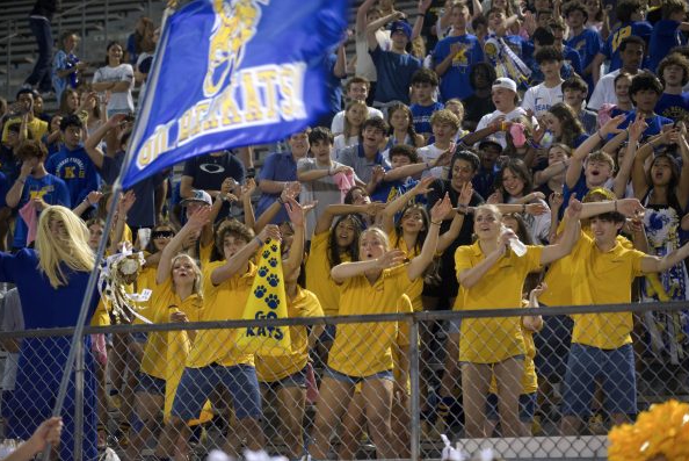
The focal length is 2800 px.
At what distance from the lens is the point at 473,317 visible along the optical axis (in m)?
13.7

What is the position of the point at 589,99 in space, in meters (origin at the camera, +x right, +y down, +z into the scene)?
(2.30, -1.23, 26.20)

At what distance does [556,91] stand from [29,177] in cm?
470

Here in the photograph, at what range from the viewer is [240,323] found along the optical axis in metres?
14.0

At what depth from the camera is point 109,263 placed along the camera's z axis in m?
17.2

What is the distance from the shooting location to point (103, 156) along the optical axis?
25.5 metres

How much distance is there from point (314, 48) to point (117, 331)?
3.34 meters

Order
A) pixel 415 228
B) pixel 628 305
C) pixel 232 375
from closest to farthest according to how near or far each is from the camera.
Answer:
pixel 628 305 → pixel 232 375 → pixel 415 228

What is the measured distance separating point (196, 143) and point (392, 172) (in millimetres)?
10062

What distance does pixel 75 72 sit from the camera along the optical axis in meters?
33.7

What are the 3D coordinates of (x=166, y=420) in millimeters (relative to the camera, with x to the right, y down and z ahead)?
(-1010, 1079, 15859)

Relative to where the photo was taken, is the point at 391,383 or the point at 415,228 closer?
the point at 391,383

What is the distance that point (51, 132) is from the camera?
94.3 feet

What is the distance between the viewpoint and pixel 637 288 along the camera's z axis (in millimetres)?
18235

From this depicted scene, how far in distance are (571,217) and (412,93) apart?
31.0ft

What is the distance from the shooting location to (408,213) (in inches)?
738

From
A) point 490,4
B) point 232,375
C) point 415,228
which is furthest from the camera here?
point 490,4

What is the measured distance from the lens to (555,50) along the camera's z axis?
981 inches

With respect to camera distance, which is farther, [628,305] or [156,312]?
[156,312]

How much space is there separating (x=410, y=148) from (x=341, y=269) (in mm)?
5057

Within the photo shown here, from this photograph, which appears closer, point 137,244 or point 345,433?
point 345,433

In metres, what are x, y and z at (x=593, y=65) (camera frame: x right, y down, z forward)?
(2.46, -1.63, 27.63)

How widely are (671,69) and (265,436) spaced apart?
7866mm
